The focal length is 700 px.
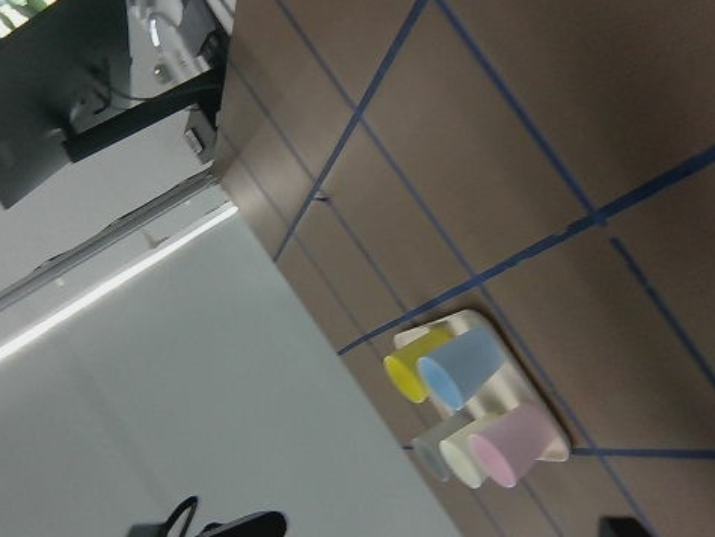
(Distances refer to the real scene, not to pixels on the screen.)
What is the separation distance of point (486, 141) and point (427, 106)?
80 mm

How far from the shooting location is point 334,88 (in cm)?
83.4

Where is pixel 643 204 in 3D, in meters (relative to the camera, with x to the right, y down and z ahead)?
(0.216, -0.048, 0.541)

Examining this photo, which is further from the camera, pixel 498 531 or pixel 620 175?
pixel 498 531

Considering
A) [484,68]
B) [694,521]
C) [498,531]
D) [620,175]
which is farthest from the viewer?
[498,531]

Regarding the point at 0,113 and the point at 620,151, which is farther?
the point at 0,113

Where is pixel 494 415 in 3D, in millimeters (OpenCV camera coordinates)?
(187, 202, 967)

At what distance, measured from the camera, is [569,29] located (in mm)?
506

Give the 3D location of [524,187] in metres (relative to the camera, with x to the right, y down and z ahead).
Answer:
(0.151, -0.073, 0.648)

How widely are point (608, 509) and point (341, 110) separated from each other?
585 millimetres

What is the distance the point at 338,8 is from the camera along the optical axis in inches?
28.69

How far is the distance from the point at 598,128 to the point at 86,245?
115.9 centimetres

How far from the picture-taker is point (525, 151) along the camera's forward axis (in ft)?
2.029

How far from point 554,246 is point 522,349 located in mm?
196

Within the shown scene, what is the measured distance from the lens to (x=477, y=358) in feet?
2.724

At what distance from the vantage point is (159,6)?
1.397 m

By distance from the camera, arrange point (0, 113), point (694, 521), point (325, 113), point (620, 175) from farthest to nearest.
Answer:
1. point (0, 113)
2. point (325, 113)
3. point (694, 521)
4. point (620, 175)

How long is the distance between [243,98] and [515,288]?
56.1cm

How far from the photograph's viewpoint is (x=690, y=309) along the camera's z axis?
564 millimetres

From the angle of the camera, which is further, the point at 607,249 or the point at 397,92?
the point at 397,92

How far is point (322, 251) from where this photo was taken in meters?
1.199

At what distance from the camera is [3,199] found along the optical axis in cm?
123.2

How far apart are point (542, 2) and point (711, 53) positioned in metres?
0.129
